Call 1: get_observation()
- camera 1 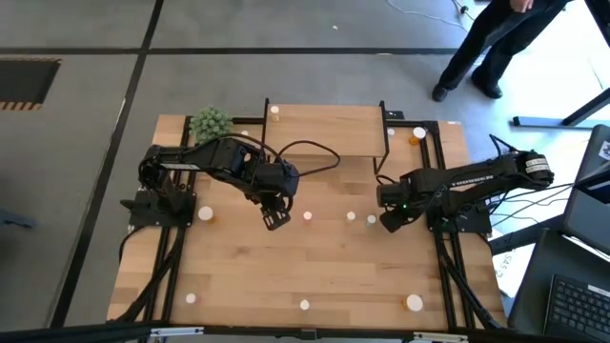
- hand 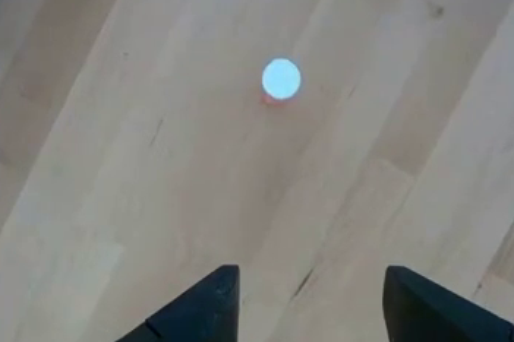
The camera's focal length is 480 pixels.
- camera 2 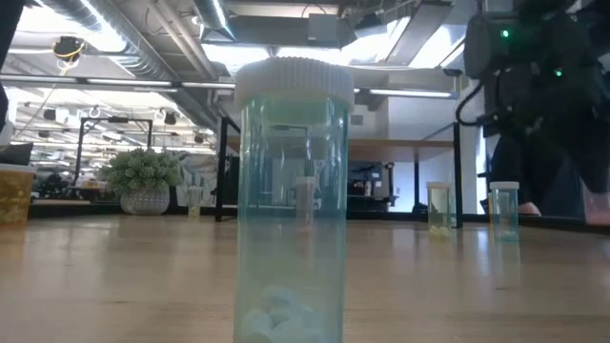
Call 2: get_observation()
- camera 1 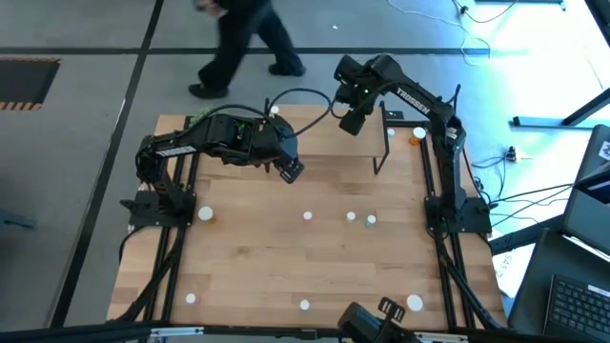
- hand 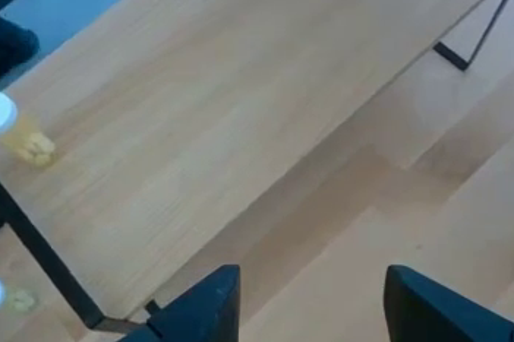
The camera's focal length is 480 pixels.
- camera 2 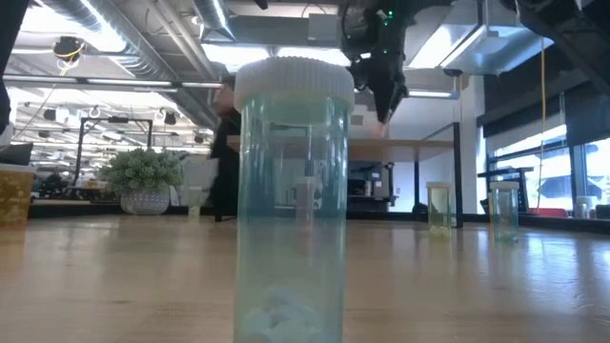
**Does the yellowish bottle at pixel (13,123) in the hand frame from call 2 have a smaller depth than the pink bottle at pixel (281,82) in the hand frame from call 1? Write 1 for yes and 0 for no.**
1

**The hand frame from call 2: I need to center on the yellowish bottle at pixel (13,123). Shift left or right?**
left

